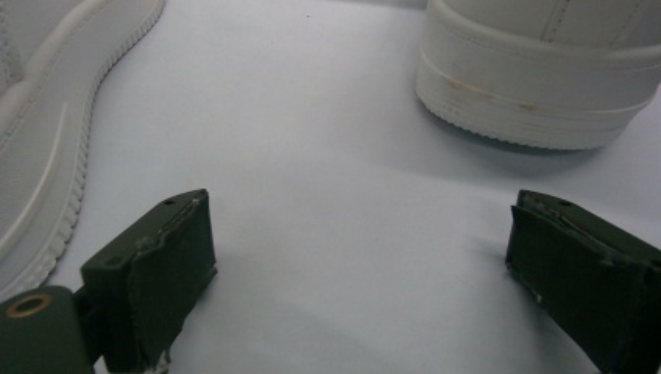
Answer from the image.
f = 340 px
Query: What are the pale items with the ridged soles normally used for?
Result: wearing on the feet
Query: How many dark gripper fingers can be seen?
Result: There are two gripper fingers.
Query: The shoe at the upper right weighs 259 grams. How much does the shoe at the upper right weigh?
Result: 259 grams
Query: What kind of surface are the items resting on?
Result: a plain white surface
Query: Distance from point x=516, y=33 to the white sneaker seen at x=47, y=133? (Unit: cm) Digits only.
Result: 14.6
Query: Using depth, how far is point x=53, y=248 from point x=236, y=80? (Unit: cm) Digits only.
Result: 9.9
